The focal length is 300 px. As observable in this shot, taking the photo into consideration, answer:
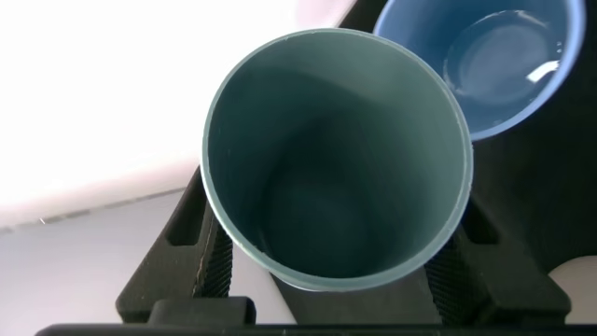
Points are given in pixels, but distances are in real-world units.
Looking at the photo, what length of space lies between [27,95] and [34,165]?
0.080 meters

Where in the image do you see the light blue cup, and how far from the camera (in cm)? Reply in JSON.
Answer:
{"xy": [505, 61], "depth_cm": 19.2}

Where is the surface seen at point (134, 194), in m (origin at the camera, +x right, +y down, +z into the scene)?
(-0.206, 0.036, 0.391)

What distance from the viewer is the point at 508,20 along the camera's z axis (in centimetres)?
18.7

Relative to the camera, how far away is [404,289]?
10.92 inches

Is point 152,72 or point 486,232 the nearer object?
point 486,232

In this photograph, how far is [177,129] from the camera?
1.104ft

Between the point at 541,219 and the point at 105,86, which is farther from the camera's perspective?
the point at 105,86

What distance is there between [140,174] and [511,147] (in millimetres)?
371

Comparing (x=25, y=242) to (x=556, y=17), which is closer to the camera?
(x=556, y=17)

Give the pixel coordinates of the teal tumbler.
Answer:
(337,163)

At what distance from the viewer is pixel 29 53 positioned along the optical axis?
0.214 m

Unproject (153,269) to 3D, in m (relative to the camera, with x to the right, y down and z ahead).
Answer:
(-0.035, 0.026, 0.076)

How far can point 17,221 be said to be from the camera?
0.318 m

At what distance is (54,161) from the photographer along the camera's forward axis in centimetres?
28.7

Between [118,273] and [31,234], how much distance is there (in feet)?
0.324

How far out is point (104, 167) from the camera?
32.5 cm

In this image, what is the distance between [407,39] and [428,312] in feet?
0.749

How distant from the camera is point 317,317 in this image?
14.54 inches
